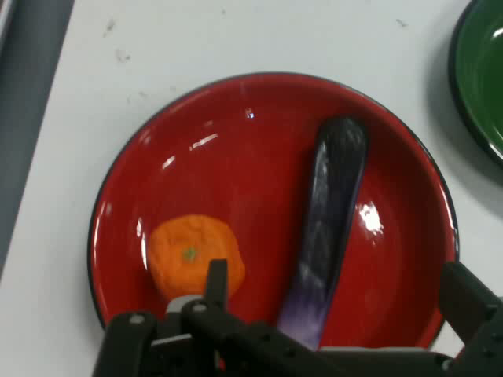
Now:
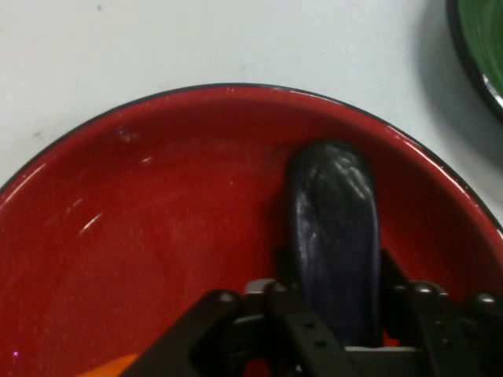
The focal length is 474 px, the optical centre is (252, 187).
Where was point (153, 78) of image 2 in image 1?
[250, 56]
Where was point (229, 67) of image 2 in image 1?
[300, 57]
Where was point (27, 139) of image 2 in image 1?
[166, 82]
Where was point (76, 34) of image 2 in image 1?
[205, 21]
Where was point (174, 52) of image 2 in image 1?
[265, 42]
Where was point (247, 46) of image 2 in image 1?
[314, 45]
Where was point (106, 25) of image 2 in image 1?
[225, 18]
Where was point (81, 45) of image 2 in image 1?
[207, 28]
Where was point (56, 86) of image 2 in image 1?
[189, 52]
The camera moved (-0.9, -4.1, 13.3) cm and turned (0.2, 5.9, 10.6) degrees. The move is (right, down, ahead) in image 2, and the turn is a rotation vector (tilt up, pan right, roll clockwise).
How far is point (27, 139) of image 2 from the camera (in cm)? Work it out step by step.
Match in image 1: (166, 82)
Lens distortion: small
With the camera's turn undone = (166, 82) rotated by (-0.2, -5.9, -10.6) degrees = (96, 104)
Shift in x = 96 - 27 = 69 px
Pixels from centre = 96 - 252 = -156 px
Depth = (focal length * move right - pixels from centre * move ahead) / shift = (474 * (-0.9) - (-156) * 13.3) / 69 = (-426.6 - (-2074.8)) / 69 = 1648.2 / 69 = 23.9 cm
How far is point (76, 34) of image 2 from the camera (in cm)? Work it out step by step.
Match in image 1: (205, 21)
Lens distortion: small
With the camera's turn undone = (205, 21) rotated by (-0.2, -5.9, -10.6) degrees = (125, 36)
Shift in x = 125 - 76 = 49 px
Pixels from centre = 125 - 252 = -127 px
Depth = (focal length * move right - pixels from centre * move ahead) / shift = (474 * (-0.9) - (-127) * 13.3) / 49 = (-426.6 - (-1689.1)) / 49 = 1262.5 / 49 = 25.8 cm
